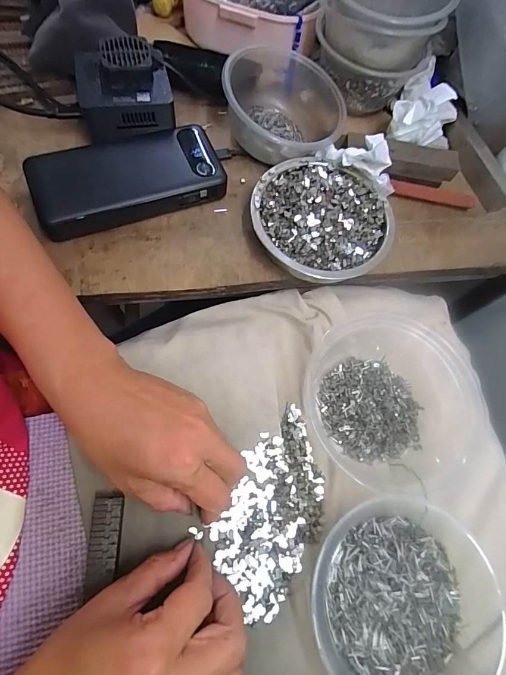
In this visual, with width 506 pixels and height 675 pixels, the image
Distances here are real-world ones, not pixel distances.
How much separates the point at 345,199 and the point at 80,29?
28.1 centimetres

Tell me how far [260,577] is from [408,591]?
98 millimetres

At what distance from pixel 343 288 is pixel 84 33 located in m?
0.329

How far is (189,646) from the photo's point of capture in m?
0.192

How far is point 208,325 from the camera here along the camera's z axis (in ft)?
1.086

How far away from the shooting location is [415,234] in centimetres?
34.8

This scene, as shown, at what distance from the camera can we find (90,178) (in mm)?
295

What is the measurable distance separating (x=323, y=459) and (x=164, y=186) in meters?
0.264

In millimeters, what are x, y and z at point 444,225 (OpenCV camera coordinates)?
(190, -111, 358)

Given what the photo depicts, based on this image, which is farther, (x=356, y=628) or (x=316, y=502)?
(x=316, y=502)

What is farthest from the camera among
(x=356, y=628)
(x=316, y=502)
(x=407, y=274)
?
(x=407, y=274)

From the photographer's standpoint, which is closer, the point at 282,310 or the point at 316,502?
the point at 316,502

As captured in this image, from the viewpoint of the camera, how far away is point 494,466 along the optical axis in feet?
1.014

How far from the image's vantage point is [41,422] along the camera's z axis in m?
0.272

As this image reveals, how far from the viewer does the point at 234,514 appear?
0.263 meters

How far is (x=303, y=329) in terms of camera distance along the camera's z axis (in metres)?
0.318

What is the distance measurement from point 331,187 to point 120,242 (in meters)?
0.190

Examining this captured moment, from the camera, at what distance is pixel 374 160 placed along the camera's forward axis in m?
0.307

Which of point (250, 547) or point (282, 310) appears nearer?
point (250, 547)

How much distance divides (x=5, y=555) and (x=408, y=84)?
53.1 cm

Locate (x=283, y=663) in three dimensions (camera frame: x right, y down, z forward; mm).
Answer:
(20, 210, 233)

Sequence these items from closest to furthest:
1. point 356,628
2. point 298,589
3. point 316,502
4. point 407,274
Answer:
point 356,628 < point 298,589 < point 316,502 < point 407,274

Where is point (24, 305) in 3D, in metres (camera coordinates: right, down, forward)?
(-0.136, -0.019, 0.214)
